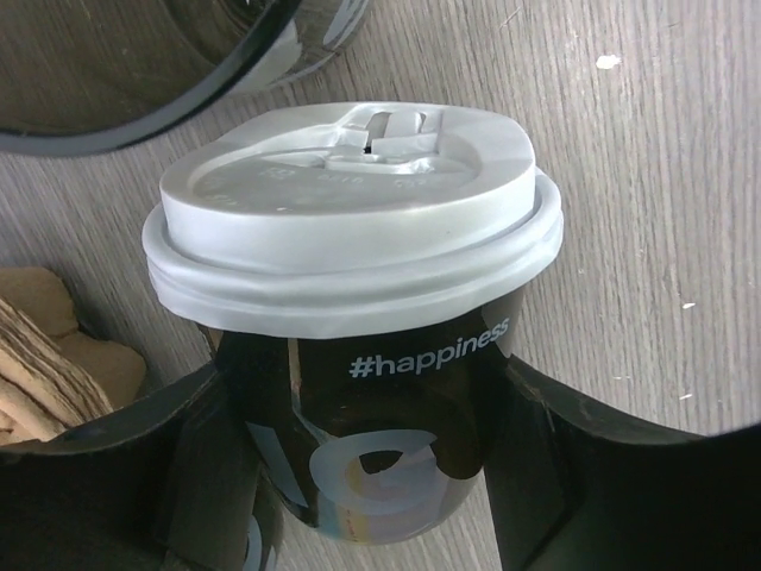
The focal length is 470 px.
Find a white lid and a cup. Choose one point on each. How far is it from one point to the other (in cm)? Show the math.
White lid: pixel (287, 232), depth: about 6.9 cm
Cup: pixel (360, 244), depth: about 6.9 cm
Difference in the image plane: about 1.1 cm
Depth difference = 6.9 - 6.9 = 0.0 cm
Distance = sqrt(difference in the image plane^2 + depth difference^2) = sqrt(1.1^2 + 0.0^2) = 1.1 cm
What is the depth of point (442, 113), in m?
0.122
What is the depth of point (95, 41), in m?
0.146
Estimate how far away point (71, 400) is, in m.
0.132
